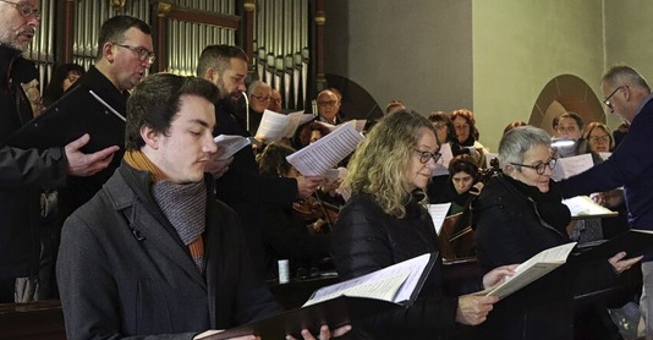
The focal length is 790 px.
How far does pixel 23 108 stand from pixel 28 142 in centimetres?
41

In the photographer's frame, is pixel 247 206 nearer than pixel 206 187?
No

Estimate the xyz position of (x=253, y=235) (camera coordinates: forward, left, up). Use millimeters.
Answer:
(3120, 287, -258)

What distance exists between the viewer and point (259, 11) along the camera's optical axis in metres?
7.71

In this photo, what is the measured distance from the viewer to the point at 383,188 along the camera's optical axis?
2.43 meters

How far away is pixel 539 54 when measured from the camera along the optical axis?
27.3ft

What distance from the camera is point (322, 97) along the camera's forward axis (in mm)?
6528

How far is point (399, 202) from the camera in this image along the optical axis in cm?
240

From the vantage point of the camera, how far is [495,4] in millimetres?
7718

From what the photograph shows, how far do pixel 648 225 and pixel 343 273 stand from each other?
2165 millimetres

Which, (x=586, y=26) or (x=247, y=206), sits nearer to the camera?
(x=247, y=206)

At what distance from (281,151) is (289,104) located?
147 inches

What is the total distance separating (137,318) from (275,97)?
15.8 feet

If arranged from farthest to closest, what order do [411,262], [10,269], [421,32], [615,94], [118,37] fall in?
[421,32], [615,94], [118,37], [10,269], [411,262]

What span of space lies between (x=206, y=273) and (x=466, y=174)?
3358mm

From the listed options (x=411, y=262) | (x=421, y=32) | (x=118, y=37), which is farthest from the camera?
(x=421, y=32)

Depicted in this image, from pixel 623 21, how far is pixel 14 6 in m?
8.06

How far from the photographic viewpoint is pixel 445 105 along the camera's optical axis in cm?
756

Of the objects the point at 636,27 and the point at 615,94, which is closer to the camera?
the point at 615,94

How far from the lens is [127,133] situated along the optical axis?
178 cm

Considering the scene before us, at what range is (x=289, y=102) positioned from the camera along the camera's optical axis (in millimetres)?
7831

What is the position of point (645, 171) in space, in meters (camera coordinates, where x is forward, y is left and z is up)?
(3.89, -1.55, -0.01)

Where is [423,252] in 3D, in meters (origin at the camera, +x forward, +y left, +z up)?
(2.41, -0.30, -0.25)
